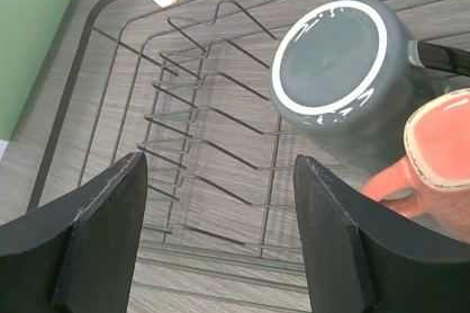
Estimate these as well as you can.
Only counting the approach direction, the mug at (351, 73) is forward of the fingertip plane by 0.081 m.
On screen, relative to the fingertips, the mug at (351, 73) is higher.
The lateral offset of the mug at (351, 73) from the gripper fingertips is 0.068 m to the right.
